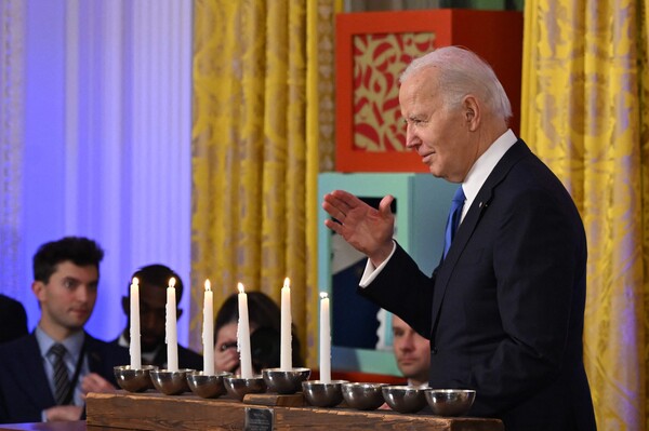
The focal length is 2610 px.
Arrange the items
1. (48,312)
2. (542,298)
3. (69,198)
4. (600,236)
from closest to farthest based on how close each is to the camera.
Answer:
(542,298) → (600,236) → (48,312) → (69,198)

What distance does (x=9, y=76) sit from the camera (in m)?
9.63

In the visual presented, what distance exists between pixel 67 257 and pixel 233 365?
3.36ft

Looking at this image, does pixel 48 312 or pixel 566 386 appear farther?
pixel 48 312

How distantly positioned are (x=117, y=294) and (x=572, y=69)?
3.20 meters

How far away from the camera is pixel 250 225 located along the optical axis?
8674 mm

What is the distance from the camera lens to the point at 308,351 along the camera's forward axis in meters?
8.45

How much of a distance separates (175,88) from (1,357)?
71.2 inches

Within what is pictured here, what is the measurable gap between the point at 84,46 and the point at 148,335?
185cm

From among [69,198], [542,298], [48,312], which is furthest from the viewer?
[69,198]

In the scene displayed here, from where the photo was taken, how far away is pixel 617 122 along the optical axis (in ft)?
22.2

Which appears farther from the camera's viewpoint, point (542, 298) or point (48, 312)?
point (48, 312)

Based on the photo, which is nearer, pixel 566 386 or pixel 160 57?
pixel 566 386

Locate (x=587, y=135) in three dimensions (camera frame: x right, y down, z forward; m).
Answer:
(0.70, -0.21, 6.91)

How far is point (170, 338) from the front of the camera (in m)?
4.59

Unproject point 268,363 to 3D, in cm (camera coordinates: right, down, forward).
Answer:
(-16, 41, 727)

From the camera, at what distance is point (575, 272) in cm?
437

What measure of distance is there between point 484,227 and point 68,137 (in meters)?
5.44

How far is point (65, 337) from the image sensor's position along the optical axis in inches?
317

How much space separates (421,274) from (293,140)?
3533mm

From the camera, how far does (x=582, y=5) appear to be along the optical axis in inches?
275

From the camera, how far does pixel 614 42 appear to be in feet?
22.3

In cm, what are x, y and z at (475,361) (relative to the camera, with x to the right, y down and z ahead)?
(25, 25, 441)
